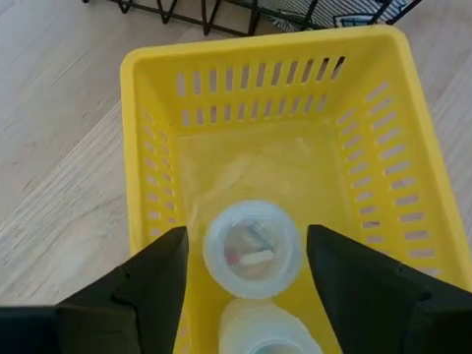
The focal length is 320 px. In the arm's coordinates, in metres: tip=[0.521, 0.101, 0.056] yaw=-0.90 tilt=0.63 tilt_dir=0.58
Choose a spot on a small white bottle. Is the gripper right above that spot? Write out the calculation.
Small white bottle: pixel (253, 248)
Where the gripper would land: (238, 243)
Offset right in the image ≈ 0.007 m
Offset up in the image ≈ -0.002 m
Image right, in the arm's axes = (cos(yaw), sin(yaw)) = (cos(-0.90), sin(-0.90)) = (0.622, -0.783)
Image up, in the arm's axes = (-sin(yaw), cos(yaw)) = (0.783, 0.622)
Move = offset right · image right + offset up · image up = 0.007 · (0.622, -0.783) + (-0.002) · (0.783, 0.622) = (0.003, -0.007) m
Target = tip + move = (0.521, 0.101) + (0.003, -0.007) = (0.524, 0.094) m
Distance to move = √(0.003² + (-0.007)²) = 0.008 m
Lined up (within 0.02 m)? 0.008 < 0.02, so yes
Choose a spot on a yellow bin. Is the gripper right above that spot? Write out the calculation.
Yellow bin: pixel (152, 187)
Where the gripper would land: (238, 243)
Offset right in the image ≈ -0.034 m
Offset up in the image ≈ 0.020 m
Image right, in the arm's axes = (cos(yaw), sin(yaw)) = (cos(-0.90), sin(-0.90)) = (0.622, -0.783)
Image up, in the arm's axes = (-sin(yaw), cos(yaw)) = (0.783, 0.622)
Move = offset right · image right + offset up · image up = -0.034 · (0.622, -0.783) + 0.020 · (0.783, 0.622) = (-0.005, 0.039) m
Target = tip + move = (0.521, 0.101) + (-0.005, 0.039) = (0.516, 0.140) m
Distance to move = √((-0.005)² + 0.039²) = 0.039 m
Lined up (within 0.02 m)? 0.039 ≥ 0.02, so no
